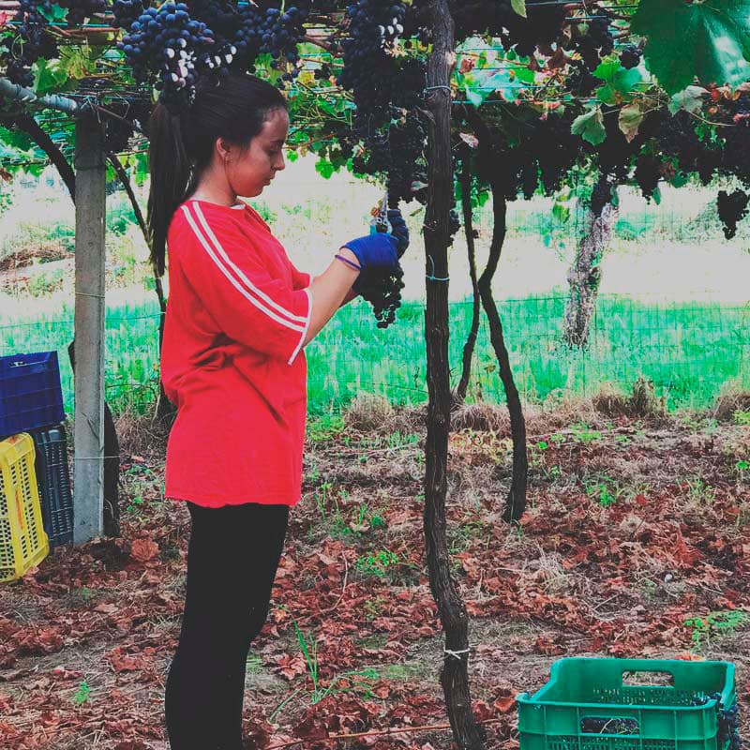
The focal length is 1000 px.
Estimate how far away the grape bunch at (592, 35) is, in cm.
344.9
